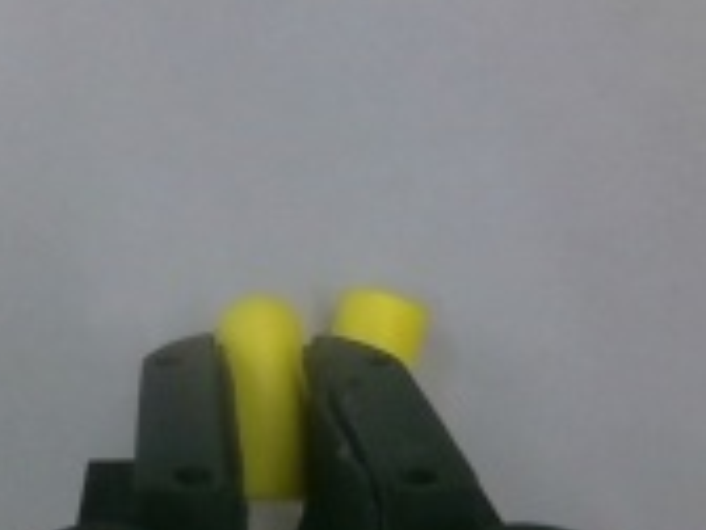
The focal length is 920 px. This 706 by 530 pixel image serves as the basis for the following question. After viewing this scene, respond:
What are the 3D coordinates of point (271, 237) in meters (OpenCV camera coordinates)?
(-0.012, -0.004, 0.135)

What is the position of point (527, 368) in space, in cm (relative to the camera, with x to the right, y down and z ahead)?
(2.4, 1.5, 13.5)

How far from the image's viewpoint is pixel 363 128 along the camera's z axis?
5.68 inches

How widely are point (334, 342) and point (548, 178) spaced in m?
0.06

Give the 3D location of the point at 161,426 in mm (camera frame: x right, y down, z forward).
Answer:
(-17, 15, 80)

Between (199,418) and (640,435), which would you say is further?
(640,435)

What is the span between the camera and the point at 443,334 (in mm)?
135

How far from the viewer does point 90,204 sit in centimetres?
13.3

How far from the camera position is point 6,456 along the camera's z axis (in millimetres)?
118

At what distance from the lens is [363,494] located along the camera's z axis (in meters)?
0.07

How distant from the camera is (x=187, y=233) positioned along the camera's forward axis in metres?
0.13

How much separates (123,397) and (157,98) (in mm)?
47

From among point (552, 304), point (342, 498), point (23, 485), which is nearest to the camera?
point (342, 498)

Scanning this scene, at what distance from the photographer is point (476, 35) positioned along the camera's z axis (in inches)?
6.04

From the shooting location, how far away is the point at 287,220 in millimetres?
137

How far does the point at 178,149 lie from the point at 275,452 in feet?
0.20

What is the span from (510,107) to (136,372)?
70 mm

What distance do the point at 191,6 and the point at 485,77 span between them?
47 millimetres

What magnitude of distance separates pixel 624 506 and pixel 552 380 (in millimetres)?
19

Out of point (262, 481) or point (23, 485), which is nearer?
point (262, 481)

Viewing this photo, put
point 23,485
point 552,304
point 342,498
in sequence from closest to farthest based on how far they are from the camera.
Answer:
1. point 342,498
2. point 23,485
3. point 552,304

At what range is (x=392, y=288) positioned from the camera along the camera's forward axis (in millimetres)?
136

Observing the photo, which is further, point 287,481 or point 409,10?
point 409,10
